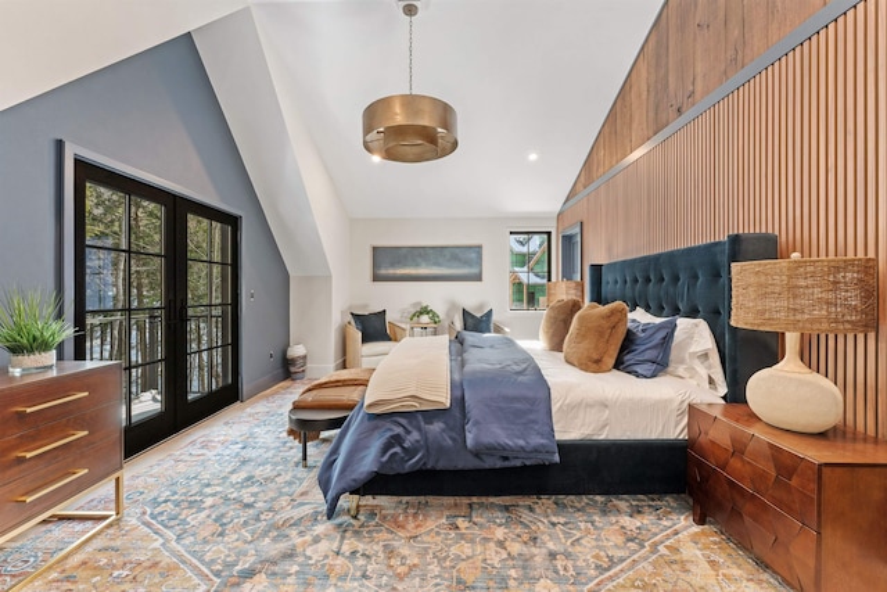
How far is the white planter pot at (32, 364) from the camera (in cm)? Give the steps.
Edges: (8, 366), (56, 360)
Physical span ~ 20.0 cm
Span in pixels = sqrt((56 - 8)**2 + (366 - 360)**2) = 48 px
Focal length ~ 390 px
Depth = focal length * physical span / span in pixels = 390 * 20.0 / 48 = 162.5 cm
